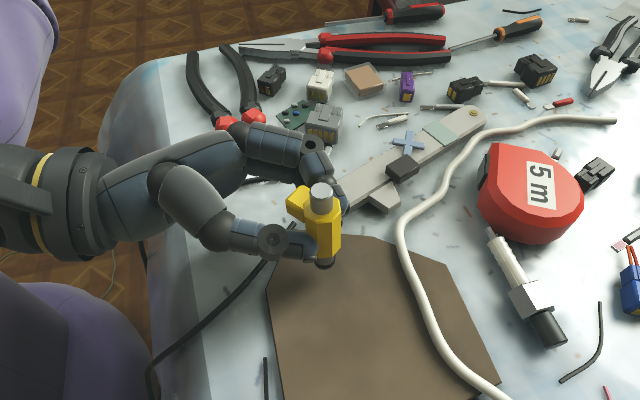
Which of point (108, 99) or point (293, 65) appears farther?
point (108, 99)

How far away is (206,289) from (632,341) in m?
0.269

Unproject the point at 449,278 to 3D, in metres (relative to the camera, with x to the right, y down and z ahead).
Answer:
(0.086, 0.052, 0.267)

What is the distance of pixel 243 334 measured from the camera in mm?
250

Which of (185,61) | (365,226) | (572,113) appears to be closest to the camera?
(365,226)

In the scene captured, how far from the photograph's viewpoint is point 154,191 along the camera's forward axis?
215 mm

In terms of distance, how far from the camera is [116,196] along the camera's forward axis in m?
0.212

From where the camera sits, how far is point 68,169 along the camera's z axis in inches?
8.18

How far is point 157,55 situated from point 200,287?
65.74 inches

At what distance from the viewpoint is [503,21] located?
0.459 m

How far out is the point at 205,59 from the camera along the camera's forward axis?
417 mm

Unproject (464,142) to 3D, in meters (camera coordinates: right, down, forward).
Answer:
(0.124, -0.049, 0.347)

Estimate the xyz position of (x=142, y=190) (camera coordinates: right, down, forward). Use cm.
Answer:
(-9.4, -0.5, 21.4)

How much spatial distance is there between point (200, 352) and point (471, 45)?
0.395 m

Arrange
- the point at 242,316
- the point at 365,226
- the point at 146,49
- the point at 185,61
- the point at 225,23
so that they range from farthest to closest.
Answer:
the point at 225,23 > the point at 146,49 > the point at 185,61 > the point at 365,226 > the point at 242,316

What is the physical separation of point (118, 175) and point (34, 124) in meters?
1.547

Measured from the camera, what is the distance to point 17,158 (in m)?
0.210

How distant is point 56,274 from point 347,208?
3.769 ft

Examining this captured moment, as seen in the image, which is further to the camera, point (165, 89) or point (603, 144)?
point (165, 89)

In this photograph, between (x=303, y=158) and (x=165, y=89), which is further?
(x=165, y=89)

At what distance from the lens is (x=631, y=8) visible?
1.551 ft

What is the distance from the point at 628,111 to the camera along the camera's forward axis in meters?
0.370

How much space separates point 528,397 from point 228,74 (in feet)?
1.184
